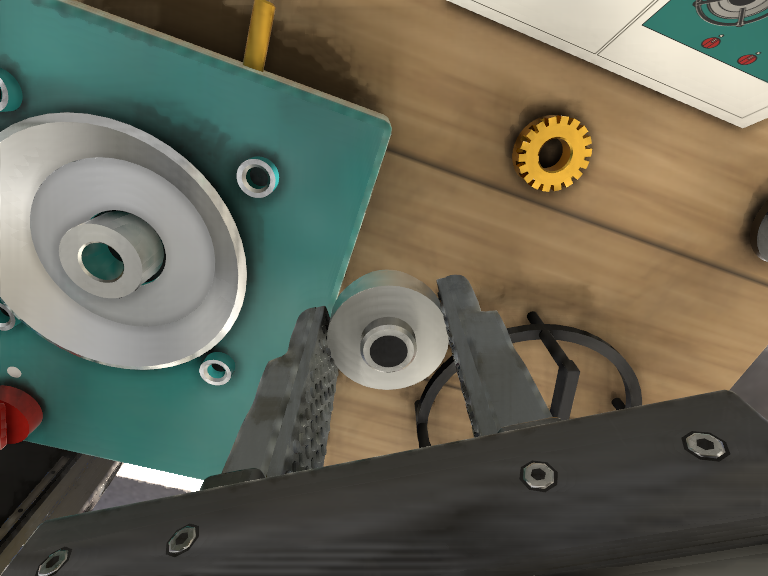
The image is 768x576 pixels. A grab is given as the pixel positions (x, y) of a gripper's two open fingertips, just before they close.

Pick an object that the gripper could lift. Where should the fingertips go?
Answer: [[177, 382], [266, 353]]

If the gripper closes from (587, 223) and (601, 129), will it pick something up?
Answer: No

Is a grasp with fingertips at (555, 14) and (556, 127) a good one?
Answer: No

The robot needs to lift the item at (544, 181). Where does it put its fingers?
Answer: [[524, 201], [573, 98]]

